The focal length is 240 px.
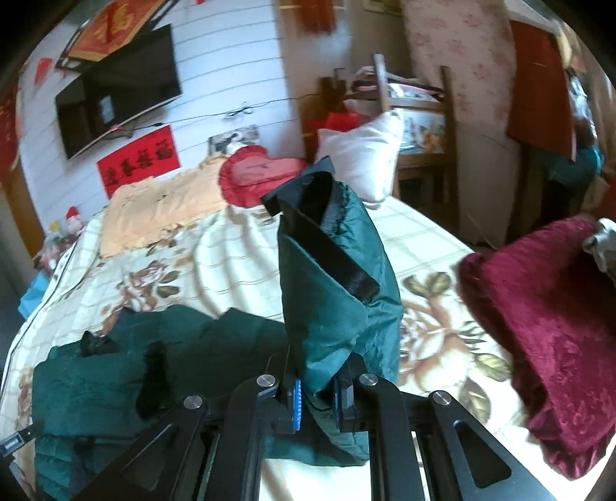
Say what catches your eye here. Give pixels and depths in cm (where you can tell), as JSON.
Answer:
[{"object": "black screen", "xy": [119, 100]}, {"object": "white pillow", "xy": [362, 153], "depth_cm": 64.9}, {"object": "dark red cushion", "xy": [546, 347]}]

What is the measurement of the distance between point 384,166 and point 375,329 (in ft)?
2.13

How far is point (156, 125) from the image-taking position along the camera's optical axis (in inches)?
32.22

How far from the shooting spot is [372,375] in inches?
3.15

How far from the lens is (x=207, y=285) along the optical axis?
41.5 centimetres

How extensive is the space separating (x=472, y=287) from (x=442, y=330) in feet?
0.35

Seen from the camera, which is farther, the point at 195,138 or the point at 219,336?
the point at 195,138

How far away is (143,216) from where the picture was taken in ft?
2.63

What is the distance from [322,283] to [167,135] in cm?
127.6

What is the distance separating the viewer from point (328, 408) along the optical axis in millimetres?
86

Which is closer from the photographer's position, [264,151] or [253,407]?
[253,407]

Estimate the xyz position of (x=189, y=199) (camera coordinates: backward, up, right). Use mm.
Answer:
(-834, 299, -487)

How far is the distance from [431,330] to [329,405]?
0.849 feet

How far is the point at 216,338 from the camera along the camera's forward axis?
25.8 cm

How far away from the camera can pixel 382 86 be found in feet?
1.99

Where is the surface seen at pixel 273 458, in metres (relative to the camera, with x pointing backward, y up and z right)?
(-0.178, -0.179, -0.035)

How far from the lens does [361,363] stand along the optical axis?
9.0cm

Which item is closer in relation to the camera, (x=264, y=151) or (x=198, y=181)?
(x=198, y=181)
